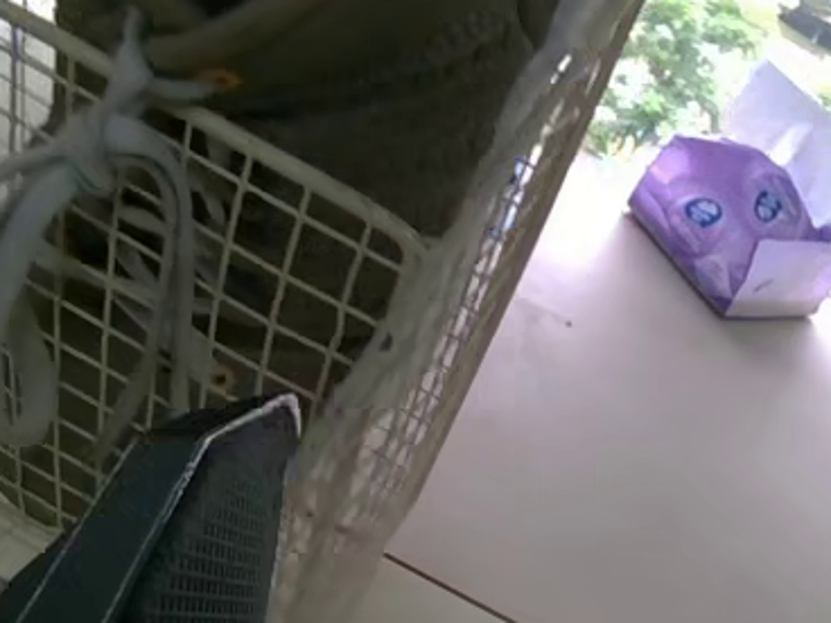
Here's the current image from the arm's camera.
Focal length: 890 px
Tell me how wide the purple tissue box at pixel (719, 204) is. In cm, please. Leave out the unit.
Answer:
7.8
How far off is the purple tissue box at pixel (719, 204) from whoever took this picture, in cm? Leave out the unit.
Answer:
49.0
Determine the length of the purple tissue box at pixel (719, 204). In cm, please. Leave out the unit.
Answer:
12.3
